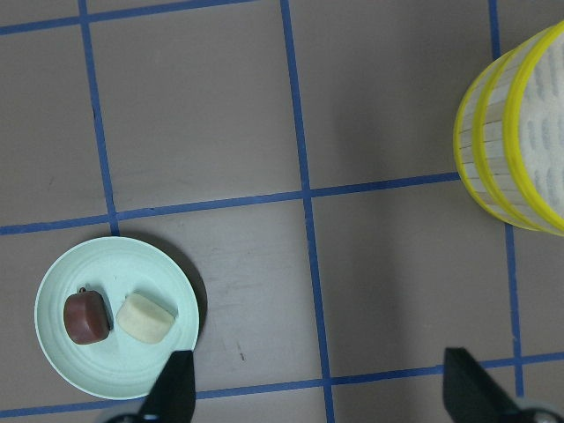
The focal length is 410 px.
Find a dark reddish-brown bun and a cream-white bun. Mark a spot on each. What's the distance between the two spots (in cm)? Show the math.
Dark reddish-brown bun: at (86, 318), depth ≈ 47.5 cm
Cream-white bun: at (147, 318), depth ≈ 47.4 cm
Gap in the image plane ≈ 7.1 cm
Depth gap = 47.5 − 47.4 = 0.1 cm
Straight-line distance = √(gap in the image plane² + depth gap²) = √(7.1² + 0.1²) = 7.1 cm
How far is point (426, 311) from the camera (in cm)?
50.8
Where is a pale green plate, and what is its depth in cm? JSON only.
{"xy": [89, 374], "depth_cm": 51.0}
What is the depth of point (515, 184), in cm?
37.5
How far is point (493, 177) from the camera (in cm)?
39.9
